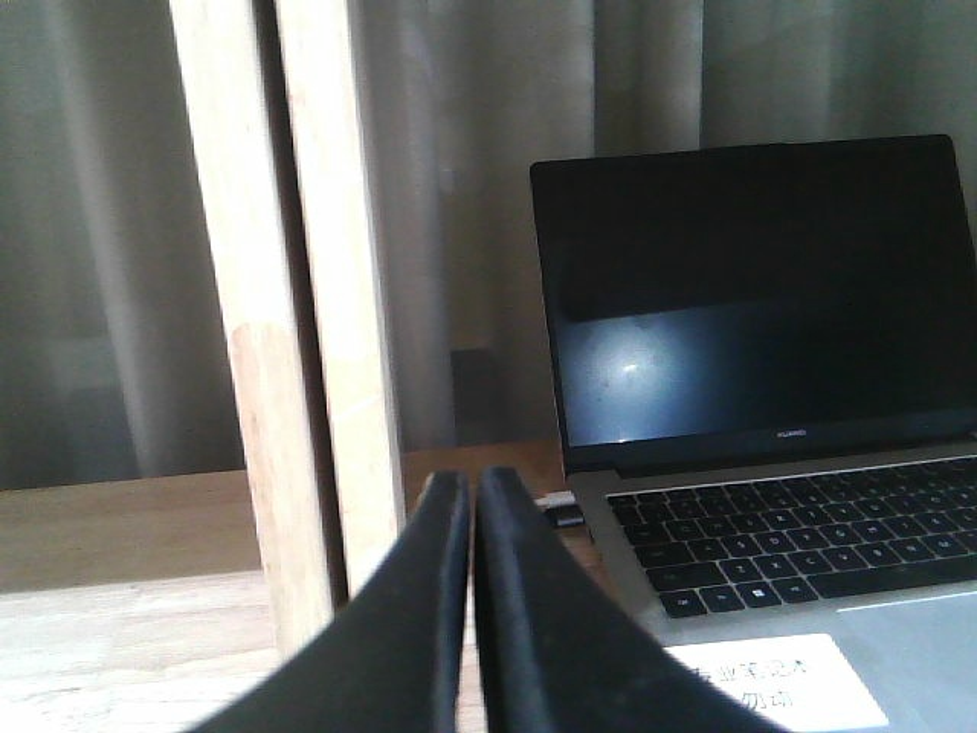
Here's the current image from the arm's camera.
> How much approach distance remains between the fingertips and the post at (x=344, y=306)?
Around 10.4 centimeters to go.
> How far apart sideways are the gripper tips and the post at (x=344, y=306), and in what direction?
It's 3.5 centimeters left.
